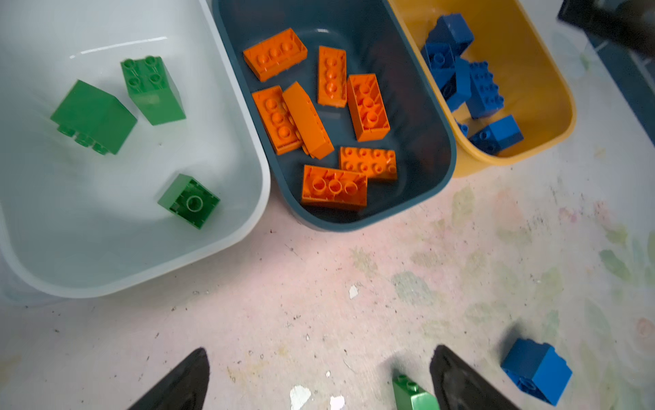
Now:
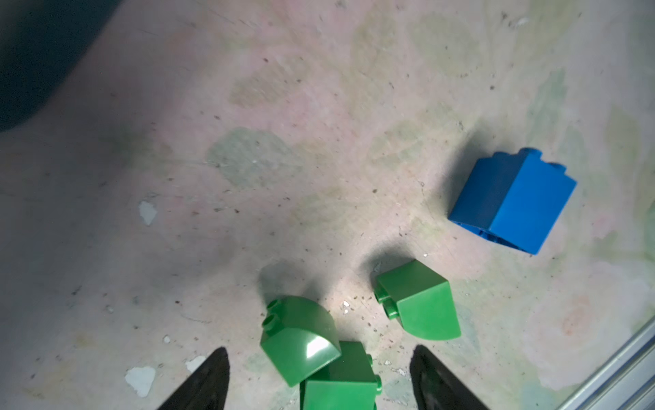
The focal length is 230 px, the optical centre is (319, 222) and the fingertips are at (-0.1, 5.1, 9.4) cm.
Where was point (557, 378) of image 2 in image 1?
out of view
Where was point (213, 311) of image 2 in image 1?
[362, 366]
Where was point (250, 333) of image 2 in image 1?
[376, 392]
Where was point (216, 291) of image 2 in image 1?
[368, 354]
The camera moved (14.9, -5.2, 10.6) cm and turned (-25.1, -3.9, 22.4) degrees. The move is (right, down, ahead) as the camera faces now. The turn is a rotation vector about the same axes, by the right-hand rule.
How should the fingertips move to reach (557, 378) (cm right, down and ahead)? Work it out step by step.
Match in image 1: out of view, so can't triangulate
Estimated depth ≈ 17.3 cm
Right of the camera ≈ 18.1 cm
Down from the camera ≈ 10.9 cm
From the fingertips = (right, down, depth) − fingertips = (18.1, 10.9, 17.3) − (-0.1, 5.1, 9.4) = (18.2, 5.8, 7.9) cm
Would the fingertips close on that exact spot? no
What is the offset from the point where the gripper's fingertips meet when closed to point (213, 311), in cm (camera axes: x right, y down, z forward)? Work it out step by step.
Match in image 1: (362, 366)
Lens distortion: small
Corrected for the turn = (362, 366) rotated by (25.1, 3.9, -22.4) degrees = (399, 228)
Disparity in x = 399 − 213 = 186 px
Pixels from centre = 399 − 319 = 80 px
Depth = (focal length × move right − pixels from centre × move ahead) ÷ disparity = (230 × 14.9 − 80 × 10.6) ÷ 186 = (3427 − 848) ÷ 186 = 2579 ÷ 186 = 13.9 cm
Right of the camera ≈ -6.4 cm
Down from the camera ≈ 5.0 cm
From the fingertips = (right, down, depth) − fingertips = (-6.4, 5.0, 13.9) − (-0.1, 5.1, 9.4) = (-6.3, -0.1, 4.5) cm
Would the fingertips close on that exact spot? no
